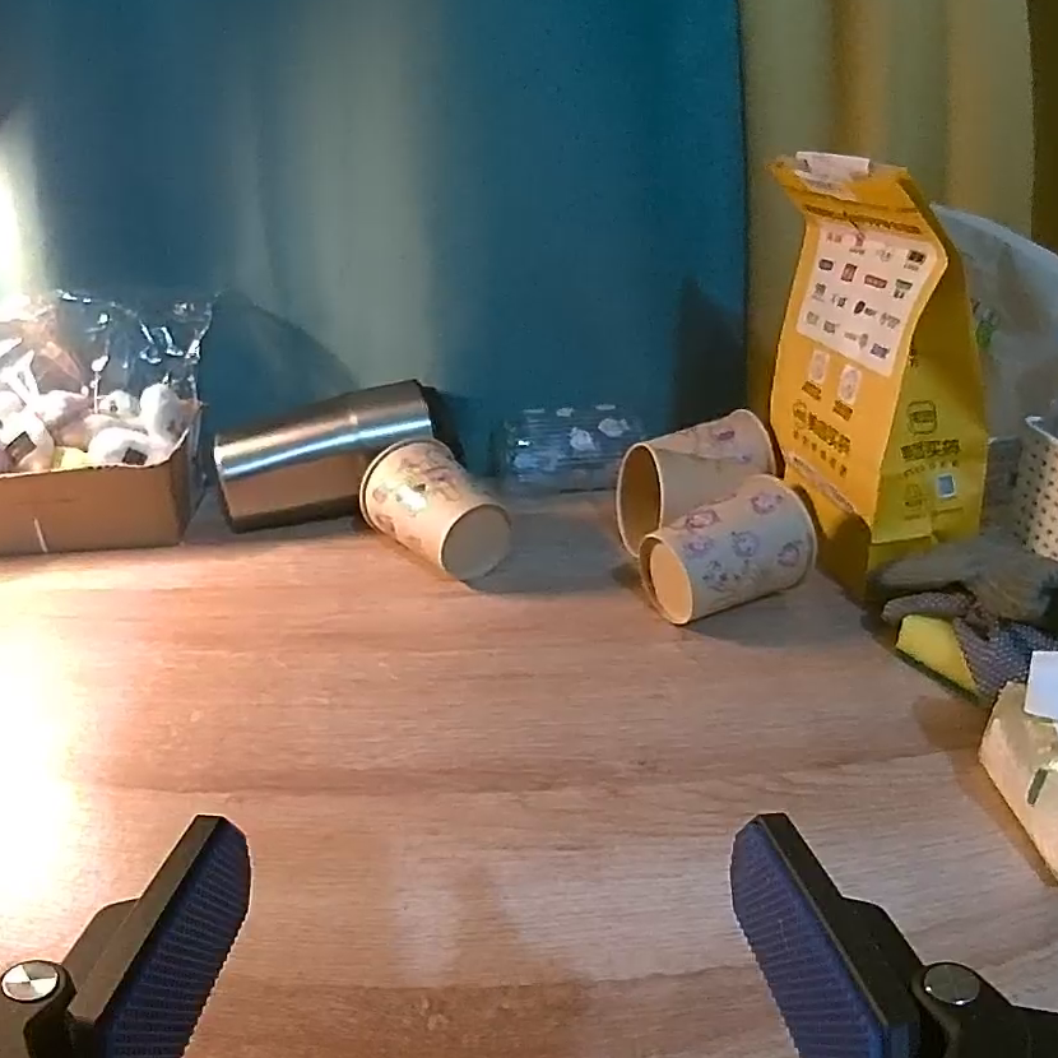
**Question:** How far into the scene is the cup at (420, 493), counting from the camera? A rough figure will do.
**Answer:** approx. 47 cm

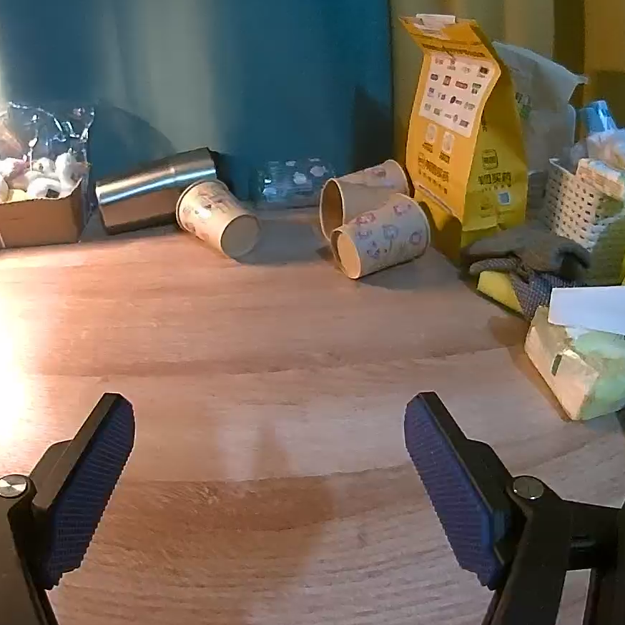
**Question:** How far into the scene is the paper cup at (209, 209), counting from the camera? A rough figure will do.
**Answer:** approx. 47 cm

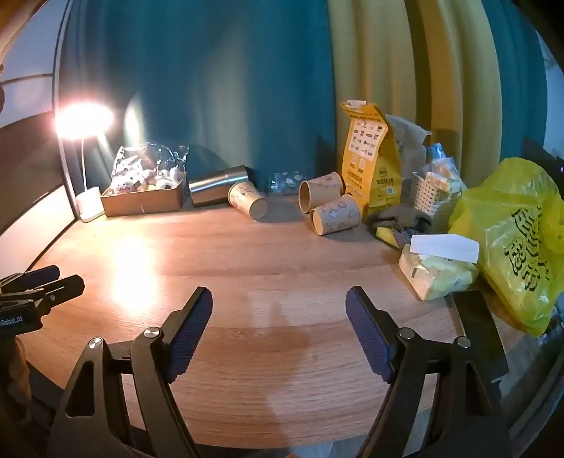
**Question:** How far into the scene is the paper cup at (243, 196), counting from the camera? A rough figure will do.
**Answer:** approx. 47 cm

